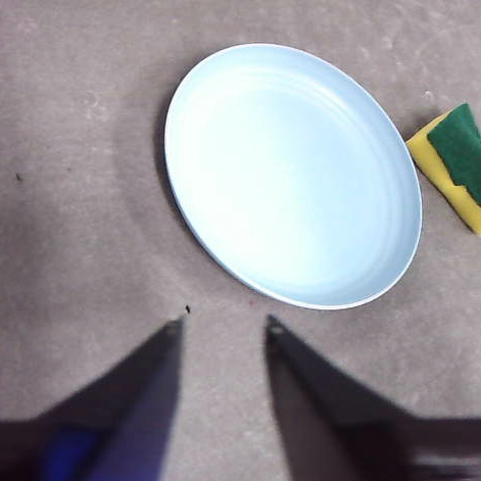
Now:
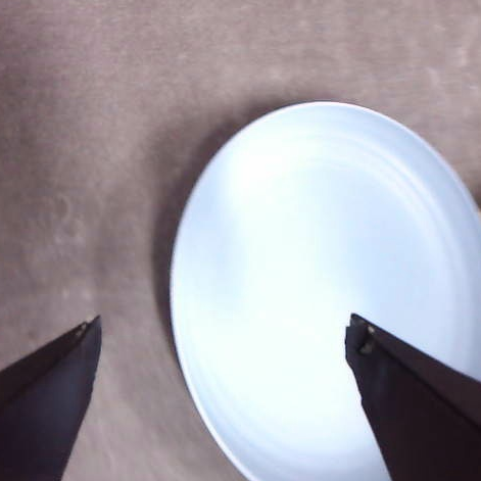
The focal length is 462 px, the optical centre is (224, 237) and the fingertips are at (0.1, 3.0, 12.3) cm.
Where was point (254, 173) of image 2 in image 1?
[225, 90]
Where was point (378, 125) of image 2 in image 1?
[317, 67]
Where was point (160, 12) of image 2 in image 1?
out of view
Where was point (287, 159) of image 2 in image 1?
[249, 86]
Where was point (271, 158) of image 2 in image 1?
[237, 82]
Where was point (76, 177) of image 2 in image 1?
[101, 82]
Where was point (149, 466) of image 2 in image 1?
[150, 265]
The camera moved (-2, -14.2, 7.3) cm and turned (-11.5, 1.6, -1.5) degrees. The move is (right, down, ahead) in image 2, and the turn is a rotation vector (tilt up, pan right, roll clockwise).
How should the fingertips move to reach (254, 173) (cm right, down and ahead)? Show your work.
Match in image 1: (225, 90)
Lens distortion: small
Without the rotation = (225, 90) rotated by (11.5, -1.6, 1.5) degrees = (217, -21)
Shift in y = -21 - 173 = -194 px
Pixels from centre = -21 - 237 = -258 px
Depth = (focal length * move down - pixels from centre * move ahead) / shift = (462 * (-14.2) - (-258) * 7.3) / (-194) = (-6560.4 - (-1883.4)) / (-194) = -4677 / (-194) = 24.1 cm
Right of the camera = (x - centre x) * depth / focal length = (254 - 224) * 24.1 / 462 = 1.6 cm
Down from the camera = (y - centre y) * depth / focal length = (173 - 237) * 24.1 / 462 = -3.3 cm
From the fingertips = (right, down, depth) - fingertips = (1.6, -3.3, 24.1) - (0.1, 3.0, 12.3) = (1.5, -6.3, 11.8) cm
Would closing now pinch that exact spot? no
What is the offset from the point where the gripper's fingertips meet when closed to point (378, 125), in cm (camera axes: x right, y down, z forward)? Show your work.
Match in image 1: (317, 67)
Lens distortion: small
Without the rotation = (317, 67) rotated by (11.5, -1.6, 1.5) degrees = (318, -44)
Shift in y = -44 - 125 = -169 px
Pixels from centre = -44 - 237 = -281 px
Depth = (focal length * move down - pixels from centre * move ahead) / shift = (462 * (-14.2) - (-281) * 7.3) / (-169) = (-6560.4 - (-2051.3)) / (-169) = -4509.1 / (-169) = 26.7 cm
Right of the camera = (x - centre x) * depth / focal length = (378 - 224) * 26.7 / 462 = 8.9 cm
Down from the camera = (y - centre y) * depth / focal length = (125 - 237) * 26.7 / 462 = -6.5 cm
From the fingertips = (right, down, depth) - fingertips = (8.9, -6.5, 26.7) - (0.1, 3.0, 12.3) = (8.8, -9.5, 14.4) cm
Would closing now pinch that exact spot? no
